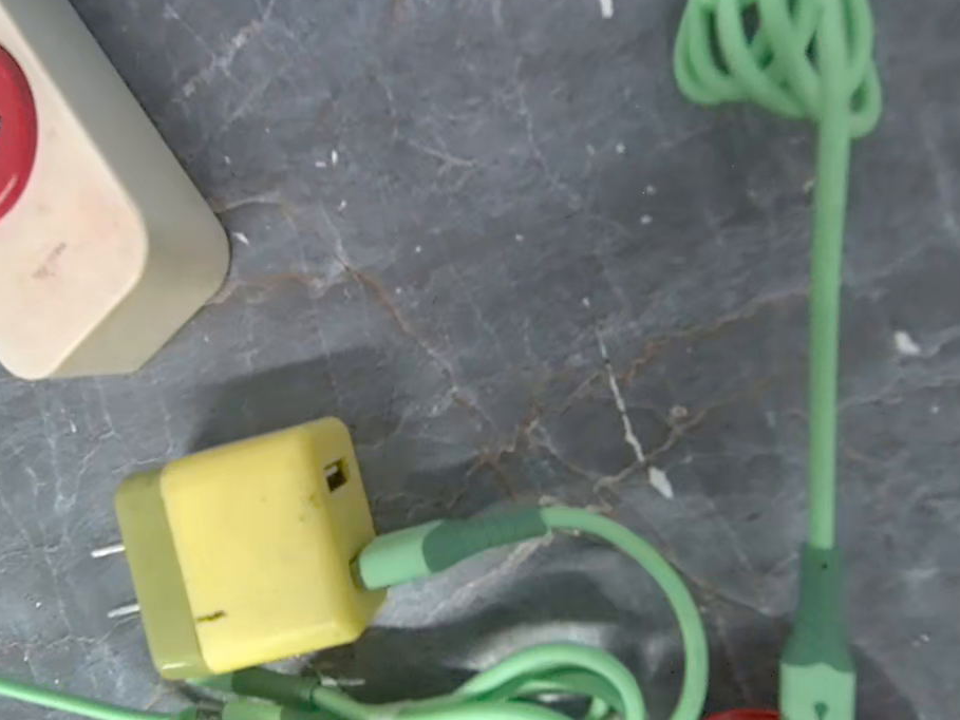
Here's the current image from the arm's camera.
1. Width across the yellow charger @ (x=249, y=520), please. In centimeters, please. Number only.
5.0
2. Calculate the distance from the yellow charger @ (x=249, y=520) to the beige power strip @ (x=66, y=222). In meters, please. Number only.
0.067
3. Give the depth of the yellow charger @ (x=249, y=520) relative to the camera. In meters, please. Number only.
0.135
